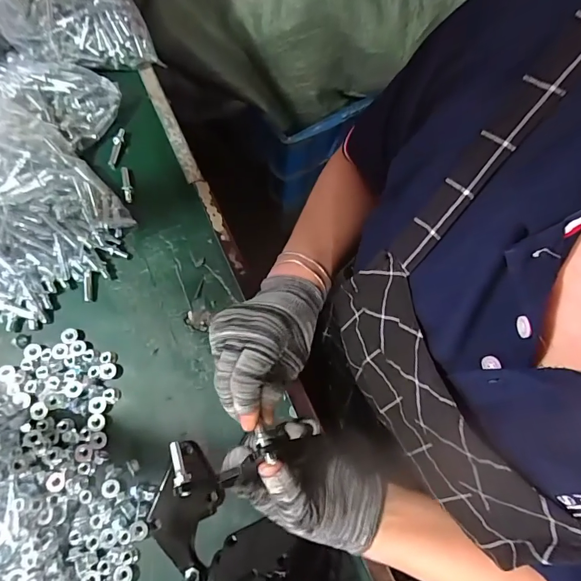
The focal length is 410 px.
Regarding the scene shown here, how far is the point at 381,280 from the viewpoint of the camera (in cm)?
29.9

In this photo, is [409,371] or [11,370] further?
[11,370]

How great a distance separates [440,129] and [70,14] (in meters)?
0.499

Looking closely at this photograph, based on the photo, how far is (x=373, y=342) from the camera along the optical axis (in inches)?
12.17

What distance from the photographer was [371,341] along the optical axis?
31.0 centimetres

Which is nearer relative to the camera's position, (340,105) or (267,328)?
(267,328)

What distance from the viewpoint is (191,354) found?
1.445 ft

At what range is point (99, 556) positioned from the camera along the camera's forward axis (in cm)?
37.1

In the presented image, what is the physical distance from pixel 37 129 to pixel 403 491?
1.757ft

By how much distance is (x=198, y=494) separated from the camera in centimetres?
39.5

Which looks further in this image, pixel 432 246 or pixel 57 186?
pixel 57 186

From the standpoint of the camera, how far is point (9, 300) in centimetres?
42.8

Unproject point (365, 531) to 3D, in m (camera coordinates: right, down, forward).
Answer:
(0.061, 0.194, 0.329)

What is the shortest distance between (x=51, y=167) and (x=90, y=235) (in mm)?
99

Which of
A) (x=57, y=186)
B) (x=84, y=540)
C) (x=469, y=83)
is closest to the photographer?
(x=469, y=83)

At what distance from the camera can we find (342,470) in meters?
0.345

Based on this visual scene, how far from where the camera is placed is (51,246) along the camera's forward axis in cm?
44.2

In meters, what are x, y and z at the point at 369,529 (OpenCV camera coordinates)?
(0.064, 0.192, 0.329)

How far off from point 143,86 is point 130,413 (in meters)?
0.427

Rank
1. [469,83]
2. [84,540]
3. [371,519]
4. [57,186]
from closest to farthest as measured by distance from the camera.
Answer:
1. [469,83]
2. [371,519]
3. [84,540]
4. [57,186]

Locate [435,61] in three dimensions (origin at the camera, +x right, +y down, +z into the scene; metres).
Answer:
(0.091, -0.144, 0.257)

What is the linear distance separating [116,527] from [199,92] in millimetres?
928

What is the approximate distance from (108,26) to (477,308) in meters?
0.549
